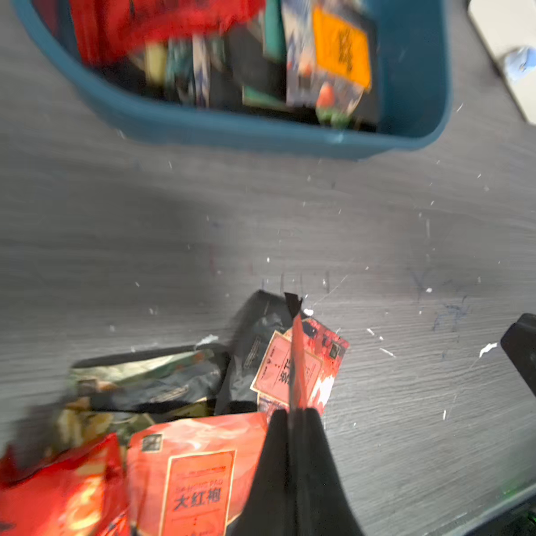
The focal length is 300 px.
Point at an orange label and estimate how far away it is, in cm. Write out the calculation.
Pixel: (202, 473)
Endpoints: (166, 489), (229, 497)
Size in the image = sqrt((229 - 166)**2 + (497 - 489)**2) = 64 px
True size ~ 3.7 cm
Distance = focal length * true size / size in the image = 300 * 3.7 / 64 = 17.3 cm
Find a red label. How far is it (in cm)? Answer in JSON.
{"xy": [273, 378], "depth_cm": 19.9}
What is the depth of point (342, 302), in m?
0.242
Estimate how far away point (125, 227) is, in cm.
17.3
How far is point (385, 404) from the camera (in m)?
0.259
